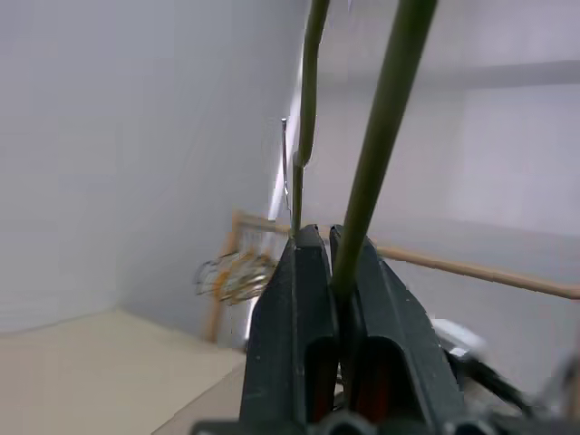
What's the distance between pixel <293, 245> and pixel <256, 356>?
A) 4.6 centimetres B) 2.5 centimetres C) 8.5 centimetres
B)

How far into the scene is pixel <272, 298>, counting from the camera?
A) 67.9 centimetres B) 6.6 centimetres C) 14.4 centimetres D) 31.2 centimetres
B)

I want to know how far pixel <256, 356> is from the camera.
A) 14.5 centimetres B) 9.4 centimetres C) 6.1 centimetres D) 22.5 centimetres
C)

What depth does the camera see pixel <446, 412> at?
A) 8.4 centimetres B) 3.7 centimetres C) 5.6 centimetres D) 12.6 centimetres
C)

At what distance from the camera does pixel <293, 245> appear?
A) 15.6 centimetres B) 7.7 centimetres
B)

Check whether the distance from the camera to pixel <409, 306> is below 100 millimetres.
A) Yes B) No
A)

